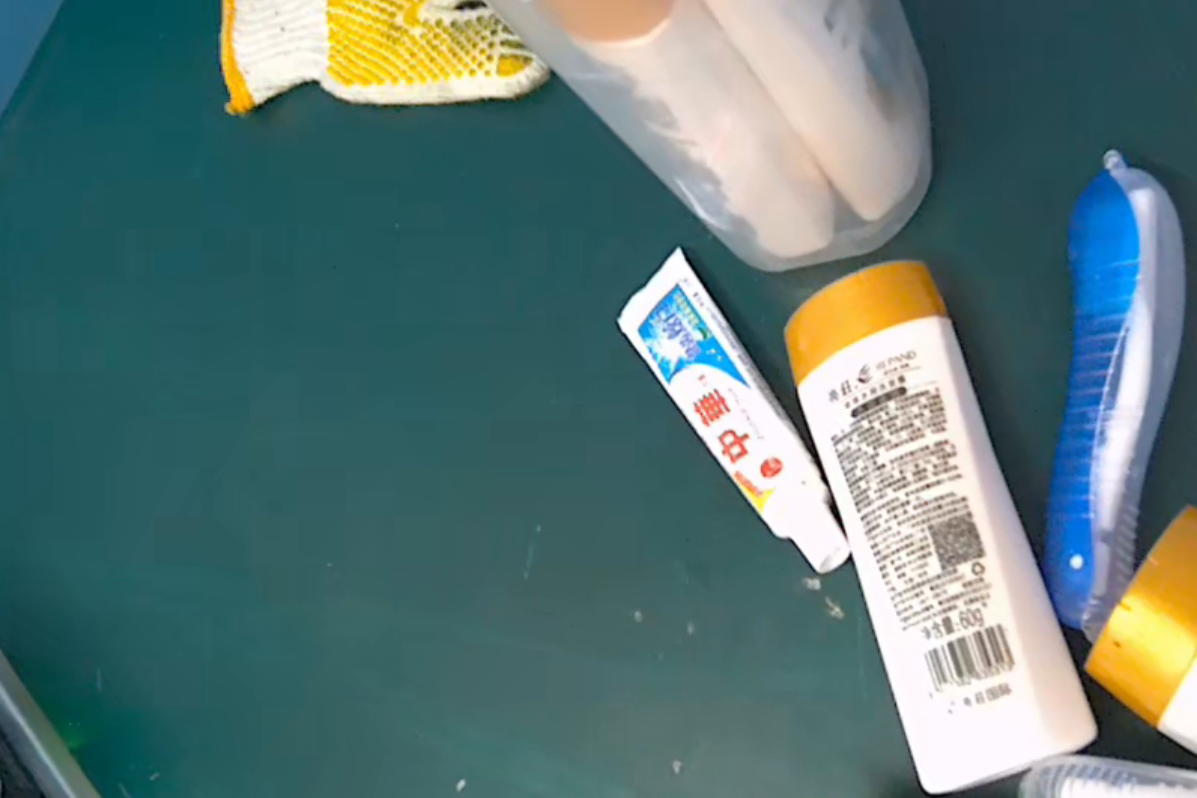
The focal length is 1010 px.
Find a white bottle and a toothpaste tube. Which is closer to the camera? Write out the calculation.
White bottle: at (987, 692), depth ≈ 22.3 cm
Toothpaste tube: at (675, 329), depth ≈ 29.8 cm
Comparison: 22.3 < 29.8
Answer: white bottle
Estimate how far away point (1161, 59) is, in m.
0.265
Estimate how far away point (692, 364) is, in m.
0.292
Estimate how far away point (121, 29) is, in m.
0.491
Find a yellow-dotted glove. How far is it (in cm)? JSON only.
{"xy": [345, 9], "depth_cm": 40.0}
